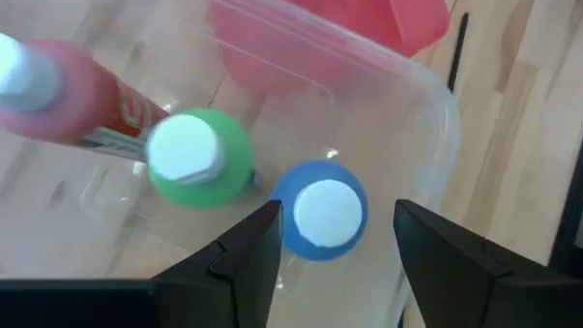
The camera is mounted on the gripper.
* **depth to the blue bottle at pixel <319, 212> (inches):** 4.9
* **Vertical direction from the gripper's centerline to the pink bottle at pixel <67, 90> in wrist view:** up
* **wrist-cam fingertip alignment to the green bottle at pixel <198, 159> (inches; use signs: + is right and up):** [-2.1, +0.5]
* **the pink bottle at pixel <67, 90> side relative to gripper (left/right):** left
* **the pink bottle at pixel <67, 90> depth along approach from the fingertips (inches):** 1.8
* **TCP correction for the blue bottle at pixel <319, 212> (inches; use signs: + is right and up):** [-0.3, -0.3]
